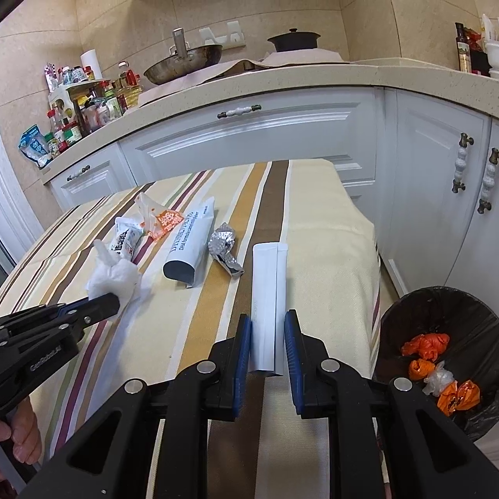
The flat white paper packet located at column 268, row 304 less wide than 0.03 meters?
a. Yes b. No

a

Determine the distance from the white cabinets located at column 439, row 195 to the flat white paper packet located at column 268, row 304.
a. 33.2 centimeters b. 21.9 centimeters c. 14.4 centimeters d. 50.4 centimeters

d

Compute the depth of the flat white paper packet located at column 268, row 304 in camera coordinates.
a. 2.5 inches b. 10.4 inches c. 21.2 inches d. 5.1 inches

d

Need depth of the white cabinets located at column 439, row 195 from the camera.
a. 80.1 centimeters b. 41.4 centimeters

b

